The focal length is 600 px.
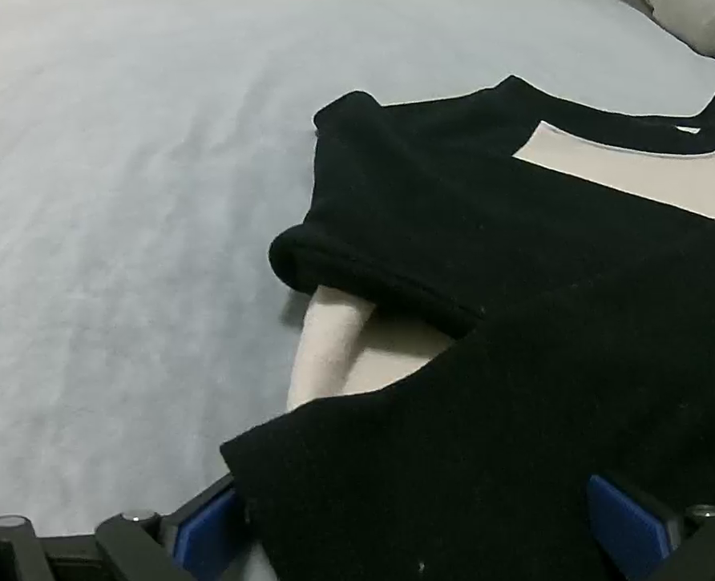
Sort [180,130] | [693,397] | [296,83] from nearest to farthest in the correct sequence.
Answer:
[693,397], [180,130], [296,83]

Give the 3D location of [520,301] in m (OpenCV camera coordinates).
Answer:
(0.049, 0.003, 0.176)

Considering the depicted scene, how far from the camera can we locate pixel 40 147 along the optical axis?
0.306m

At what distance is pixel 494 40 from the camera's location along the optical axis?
45.1cm

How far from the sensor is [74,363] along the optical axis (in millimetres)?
182

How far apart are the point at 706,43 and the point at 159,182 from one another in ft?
1.790

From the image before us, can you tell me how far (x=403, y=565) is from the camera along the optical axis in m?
0.121

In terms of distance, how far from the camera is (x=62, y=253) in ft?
0.746

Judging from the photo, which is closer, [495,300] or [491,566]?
[491,566]

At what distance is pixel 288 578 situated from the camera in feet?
0.385

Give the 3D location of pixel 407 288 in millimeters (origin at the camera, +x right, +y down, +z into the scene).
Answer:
(15, -1, 174)

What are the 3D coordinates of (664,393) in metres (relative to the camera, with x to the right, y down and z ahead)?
(0.086, 0.028, 0.149)

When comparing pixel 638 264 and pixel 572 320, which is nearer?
pixel 572 320

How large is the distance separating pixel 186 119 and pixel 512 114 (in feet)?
0.588

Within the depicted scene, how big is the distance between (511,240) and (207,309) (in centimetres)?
10.8

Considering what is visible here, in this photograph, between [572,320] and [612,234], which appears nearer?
[572,320]

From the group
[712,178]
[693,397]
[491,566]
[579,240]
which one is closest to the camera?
[491,566]

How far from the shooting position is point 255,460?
0.133 metres

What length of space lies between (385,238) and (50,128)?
10.12 inches

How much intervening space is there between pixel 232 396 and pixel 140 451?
33 millimetres

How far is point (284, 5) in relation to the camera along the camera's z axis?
1.712 ft

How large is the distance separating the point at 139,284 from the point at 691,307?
0.642ft

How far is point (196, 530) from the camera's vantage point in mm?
109
